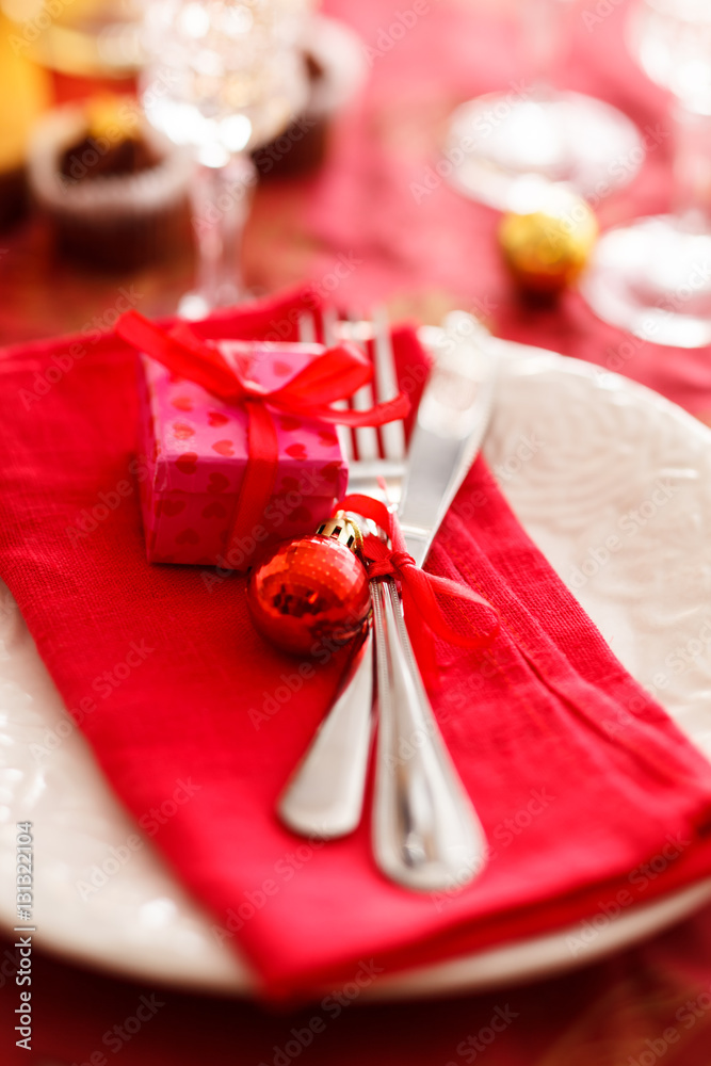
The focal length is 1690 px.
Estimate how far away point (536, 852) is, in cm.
36.2
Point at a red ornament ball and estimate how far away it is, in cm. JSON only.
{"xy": [308, 594], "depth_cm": 39.7}
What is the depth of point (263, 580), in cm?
40.3
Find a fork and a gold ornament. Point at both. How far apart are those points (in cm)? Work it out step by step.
Fork: at (406, 716), depth ~ 38.1 cm
Gold ornament: at (549, 242), depth ~ 58.8 cm
Difference in the image plane ~ 15.4 cm
Depth difference = 58.8 - 38.1 = 20.7 cm
Straight-line distance = sqrt(difference in the image plane**2 + depth difference**2) = sqrt(15.4**2 + 20.7**2) = 25.8 cm
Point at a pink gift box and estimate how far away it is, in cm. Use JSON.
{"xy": [220, 461], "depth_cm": 41.9}
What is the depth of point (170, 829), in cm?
36.2
